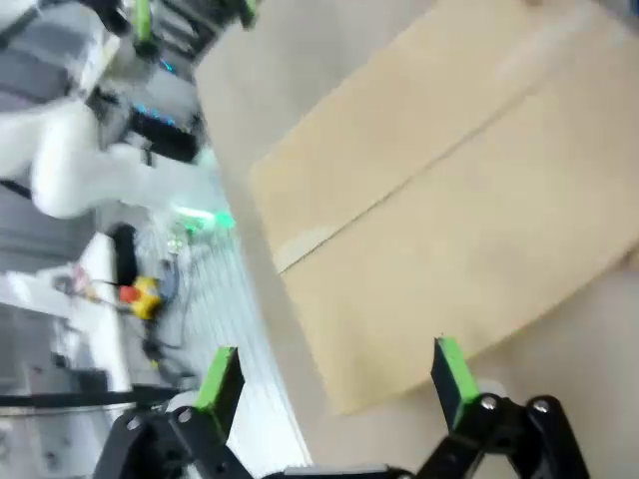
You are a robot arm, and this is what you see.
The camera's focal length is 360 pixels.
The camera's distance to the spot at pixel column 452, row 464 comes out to 0.07 metres.
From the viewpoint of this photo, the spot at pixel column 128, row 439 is 0.08 metres away.
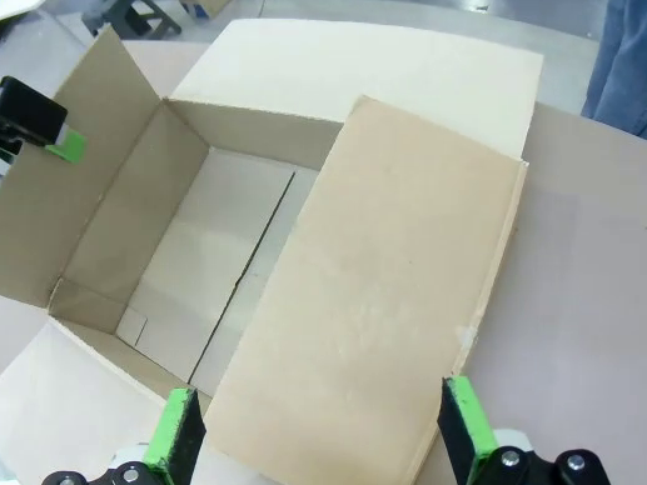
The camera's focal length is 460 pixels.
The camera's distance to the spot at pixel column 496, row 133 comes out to 0.30 metres.
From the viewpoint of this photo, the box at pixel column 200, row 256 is 0.45 metres away.
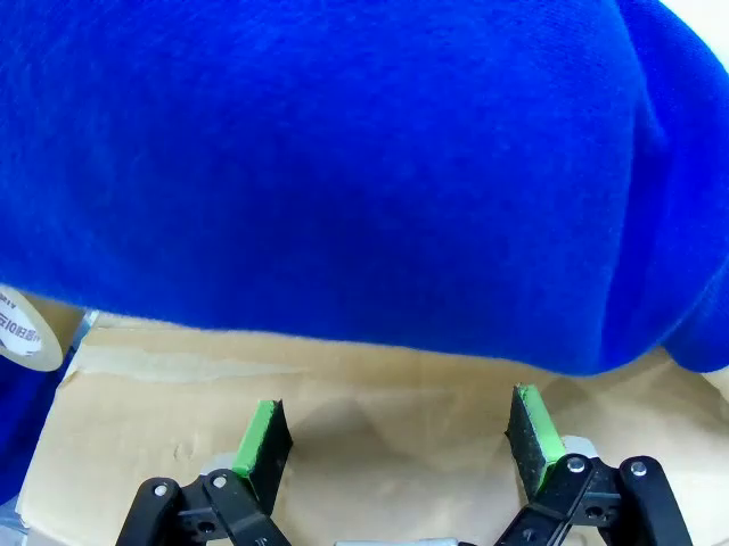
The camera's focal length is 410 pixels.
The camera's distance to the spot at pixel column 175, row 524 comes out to 0.09 metres.
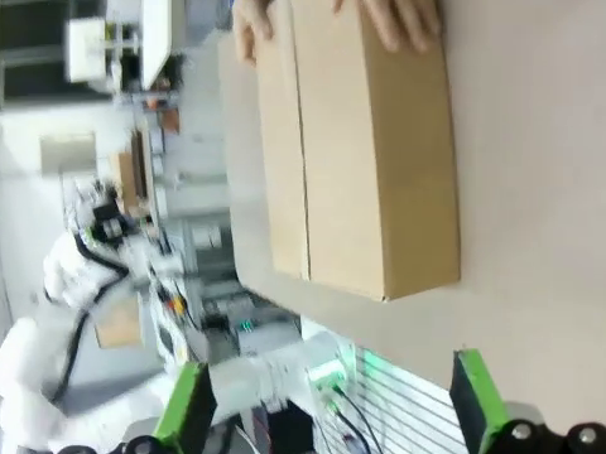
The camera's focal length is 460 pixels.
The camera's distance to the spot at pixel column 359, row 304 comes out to 0.74 metres.
